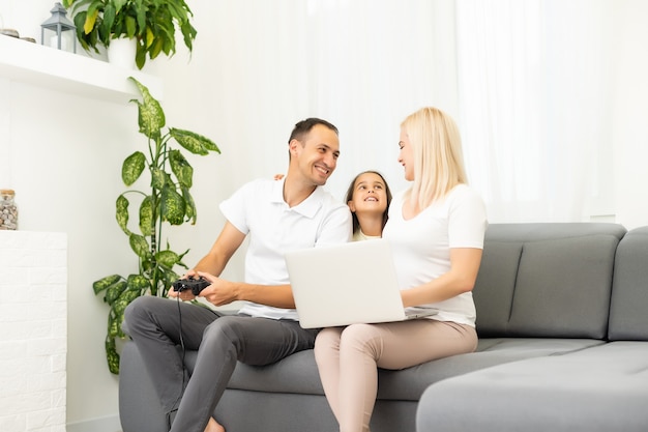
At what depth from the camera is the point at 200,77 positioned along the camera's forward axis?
14.7ft

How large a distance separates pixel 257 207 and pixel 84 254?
1157mm

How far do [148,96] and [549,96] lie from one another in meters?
1.80

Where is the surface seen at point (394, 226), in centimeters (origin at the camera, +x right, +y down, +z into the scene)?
(23, 3, 259)

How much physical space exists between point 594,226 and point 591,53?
74 cm

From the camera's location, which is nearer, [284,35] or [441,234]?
[441,234]

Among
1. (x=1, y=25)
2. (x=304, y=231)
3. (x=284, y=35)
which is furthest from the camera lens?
(x=284, y=35)

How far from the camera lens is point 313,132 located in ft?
9.93

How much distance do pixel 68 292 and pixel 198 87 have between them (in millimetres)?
1418

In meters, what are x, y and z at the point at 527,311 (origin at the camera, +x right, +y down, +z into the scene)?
(0.74, 0.35, 2.90)

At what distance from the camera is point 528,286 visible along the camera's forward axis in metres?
2.93

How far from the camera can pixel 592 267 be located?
2.81m

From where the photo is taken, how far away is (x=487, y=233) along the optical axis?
3.20 metres

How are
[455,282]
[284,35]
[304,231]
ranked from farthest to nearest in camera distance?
[284,35], [304,231], [455,282]

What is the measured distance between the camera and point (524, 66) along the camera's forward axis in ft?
11.2

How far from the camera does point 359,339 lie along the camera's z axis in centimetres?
219

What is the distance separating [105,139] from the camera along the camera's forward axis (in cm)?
389

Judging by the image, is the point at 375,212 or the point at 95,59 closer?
the point at 375,212

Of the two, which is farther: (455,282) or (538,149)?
(538,149)

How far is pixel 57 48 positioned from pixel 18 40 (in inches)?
11.5

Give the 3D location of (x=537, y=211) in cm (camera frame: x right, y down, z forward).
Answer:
(90, -2, 335)

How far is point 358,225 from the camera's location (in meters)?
3.15

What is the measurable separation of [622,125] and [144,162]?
2130 millimetres
